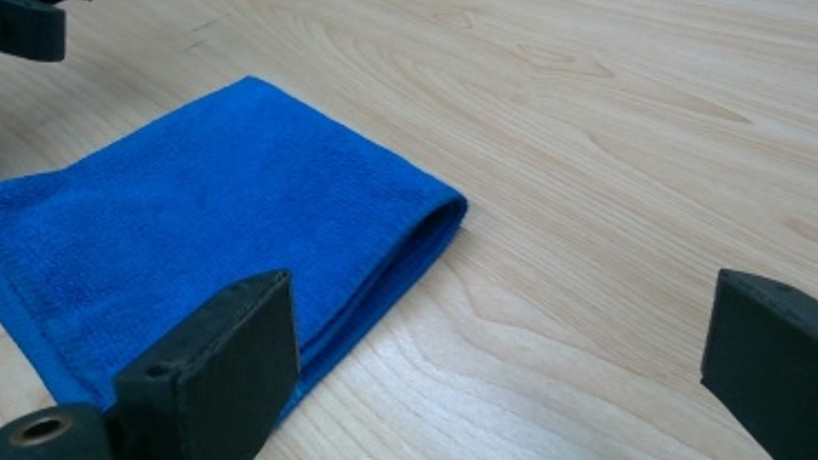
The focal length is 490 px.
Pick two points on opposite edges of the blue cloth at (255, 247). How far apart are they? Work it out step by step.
Actual size ≈ 15.8 cm
Edge pixels: (18, 346), (427, 176)
Size in pixels = √((427 - 18)² + (346 - 176)²) = 443 px
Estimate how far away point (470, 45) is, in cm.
29.0
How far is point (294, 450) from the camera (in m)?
0.15
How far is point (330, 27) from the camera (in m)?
0.32
